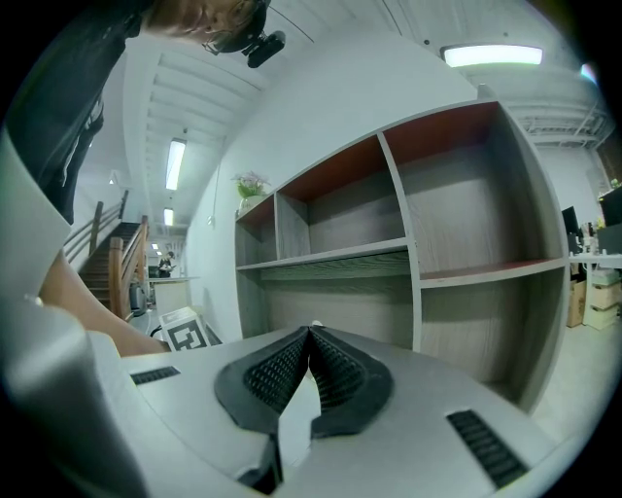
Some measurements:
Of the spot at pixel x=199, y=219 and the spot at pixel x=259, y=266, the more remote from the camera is the spot at pixel x=199, y=219.
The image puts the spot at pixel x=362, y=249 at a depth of 24.4 cm.
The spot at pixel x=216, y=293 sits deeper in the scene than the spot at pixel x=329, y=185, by 86.4 cm.
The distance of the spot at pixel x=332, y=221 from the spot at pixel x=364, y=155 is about 20.5 cm.
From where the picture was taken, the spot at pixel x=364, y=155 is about 28.3 cm away.
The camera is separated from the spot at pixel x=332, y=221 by 43.8 cm.
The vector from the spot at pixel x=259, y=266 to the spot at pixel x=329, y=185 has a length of 33.7 cm.
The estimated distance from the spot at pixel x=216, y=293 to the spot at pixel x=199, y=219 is 153.9 cm.
